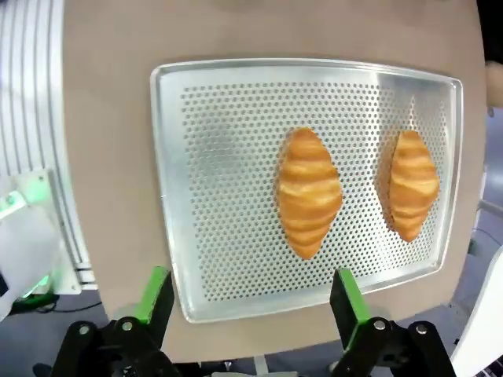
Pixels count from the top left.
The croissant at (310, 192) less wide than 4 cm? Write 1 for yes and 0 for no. 0
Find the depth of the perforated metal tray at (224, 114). 28.6 cm
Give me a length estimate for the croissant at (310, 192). 14.2 cm
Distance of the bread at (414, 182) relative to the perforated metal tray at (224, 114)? 22.8 cm
